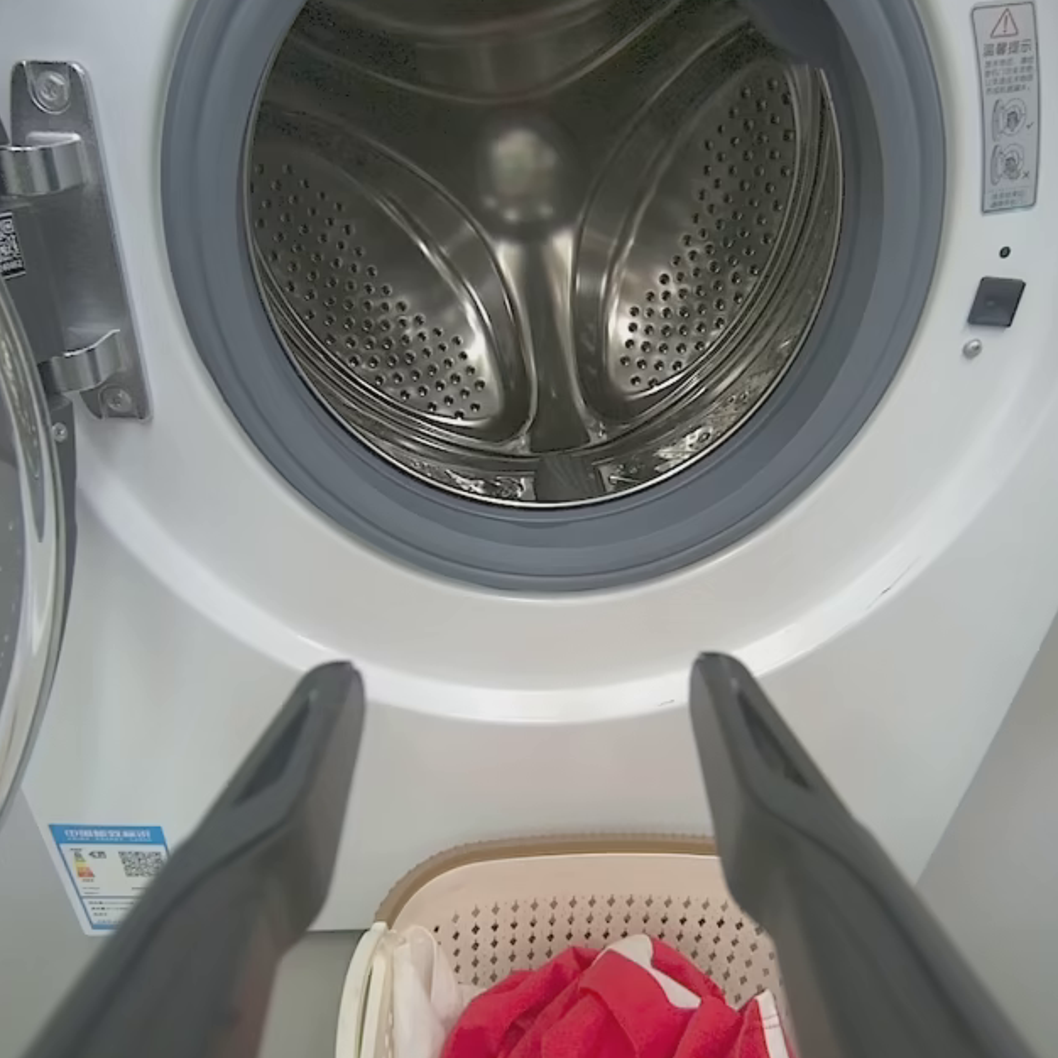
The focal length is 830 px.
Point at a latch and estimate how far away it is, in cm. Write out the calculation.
Location: (31, 181)
Edges: (10, 93), (67, 397)
Size in the image = √((67 - 10)² + (397 - 93)²) = 309 px
True size ≈ 12.5 cm
Distance = focal length · true size / size in the image = 830 · 12.5 / 309 = 33.6 cm
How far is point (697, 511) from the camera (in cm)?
46.4
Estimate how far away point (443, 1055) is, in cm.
49.4
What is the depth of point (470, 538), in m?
0.475
